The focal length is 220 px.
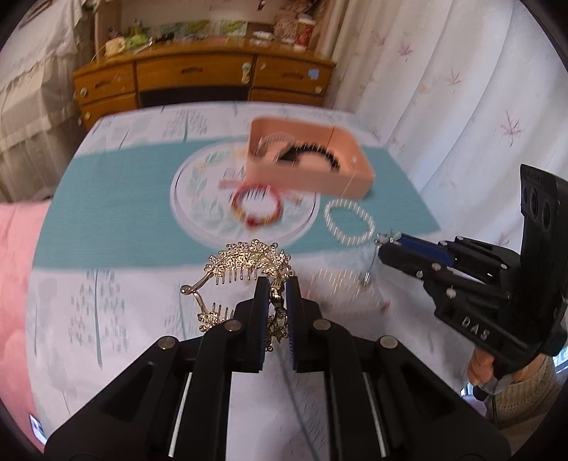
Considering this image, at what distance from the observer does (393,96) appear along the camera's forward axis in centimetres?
50.7

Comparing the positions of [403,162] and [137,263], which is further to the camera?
[403,162]

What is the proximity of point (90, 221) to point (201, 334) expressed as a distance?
8.17 inches

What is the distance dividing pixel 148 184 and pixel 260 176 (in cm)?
15.7

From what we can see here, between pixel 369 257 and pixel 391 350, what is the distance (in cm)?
21.2

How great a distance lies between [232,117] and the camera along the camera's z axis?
39.4 cm

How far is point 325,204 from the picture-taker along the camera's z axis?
29.6 cm

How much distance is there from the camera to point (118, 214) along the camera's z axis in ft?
0.732

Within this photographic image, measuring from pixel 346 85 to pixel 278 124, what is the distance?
621 mm

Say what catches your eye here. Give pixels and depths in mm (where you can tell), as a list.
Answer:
- round white patterned plate (209, 209): 254 mm
- teal cloth (117, 206): 230 mm
- pearl bracelet (350, 222)
- black hairband (307, 148): 348 mm
- red bracelet (257, 207)
- gold comb hairpiece (245, 264): 135 mm

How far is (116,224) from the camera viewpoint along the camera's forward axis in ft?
0.706

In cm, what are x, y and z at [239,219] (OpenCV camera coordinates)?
(-4.6, -0.6, 25.5)

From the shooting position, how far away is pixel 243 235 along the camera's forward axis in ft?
0.796

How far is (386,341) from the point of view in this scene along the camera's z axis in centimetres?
6.5

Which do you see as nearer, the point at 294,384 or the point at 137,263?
the point at 294,384

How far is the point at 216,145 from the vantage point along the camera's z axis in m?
0.329

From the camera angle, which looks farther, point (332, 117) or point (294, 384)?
point (332, 117)

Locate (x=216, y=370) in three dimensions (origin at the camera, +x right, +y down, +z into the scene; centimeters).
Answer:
(-1.9, 4.5, 5.5)
